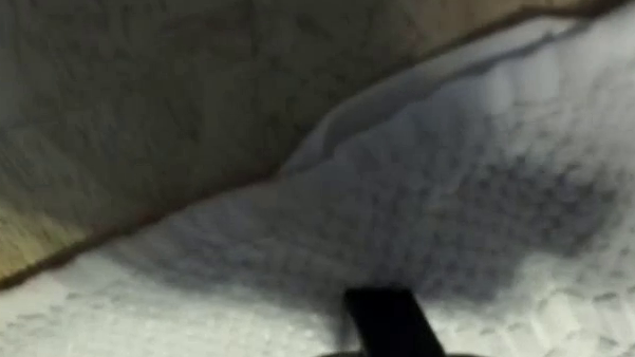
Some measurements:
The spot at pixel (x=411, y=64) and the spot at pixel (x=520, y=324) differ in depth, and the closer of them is the spot at pixel (x=411, y=64).
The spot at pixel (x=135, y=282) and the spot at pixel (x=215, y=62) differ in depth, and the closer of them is the spot at pixel (x=215, y=62).
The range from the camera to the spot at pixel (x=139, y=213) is 5.9 inches.
